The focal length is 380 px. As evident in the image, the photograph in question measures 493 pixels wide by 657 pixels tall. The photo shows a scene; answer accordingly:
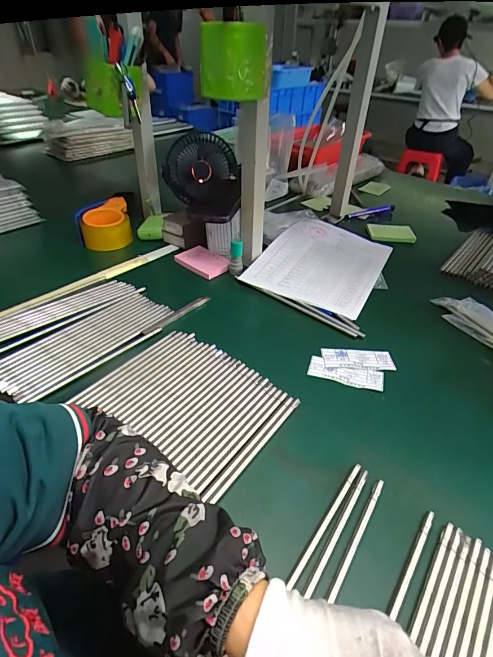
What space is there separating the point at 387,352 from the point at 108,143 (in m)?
1.161

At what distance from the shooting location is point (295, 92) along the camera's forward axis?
154.6cm

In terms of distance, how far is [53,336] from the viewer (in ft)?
1.745

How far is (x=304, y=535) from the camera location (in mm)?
342

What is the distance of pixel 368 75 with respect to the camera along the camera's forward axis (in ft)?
2.345

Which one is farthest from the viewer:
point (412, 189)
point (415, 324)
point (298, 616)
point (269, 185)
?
point (412, 189)

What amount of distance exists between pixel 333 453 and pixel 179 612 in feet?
0.809

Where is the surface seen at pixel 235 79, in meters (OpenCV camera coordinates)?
(-0.014, -0.318, 0.484)

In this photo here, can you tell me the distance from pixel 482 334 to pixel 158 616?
56.6 cm

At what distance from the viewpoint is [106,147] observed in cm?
126.6

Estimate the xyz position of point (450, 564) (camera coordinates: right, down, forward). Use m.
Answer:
(0.175, 0.203, 0.326)

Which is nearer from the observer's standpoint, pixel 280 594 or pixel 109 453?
pixel 280 594

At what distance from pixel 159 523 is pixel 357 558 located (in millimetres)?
194

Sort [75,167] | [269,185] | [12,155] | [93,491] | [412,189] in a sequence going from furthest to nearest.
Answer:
[12,155] > [75,167] > [412,189] > [269,185] > [93,491]

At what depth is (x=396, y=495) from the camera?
37.1 cm

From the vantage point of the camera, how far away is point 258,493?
1.228ft

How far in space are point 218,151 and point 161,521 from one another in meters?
0.735

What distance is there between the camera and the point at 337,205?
0.894 m

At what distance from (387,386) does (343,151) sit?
1.832 feet

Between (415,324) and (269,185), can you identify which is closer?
(415,324)

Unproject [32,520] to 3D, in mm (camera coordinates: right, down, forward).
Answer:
(-135, 121, 239)

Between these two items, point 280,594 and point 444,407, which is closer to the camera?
point 280,594

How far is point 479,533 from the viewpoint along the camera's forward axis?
0.345 meters
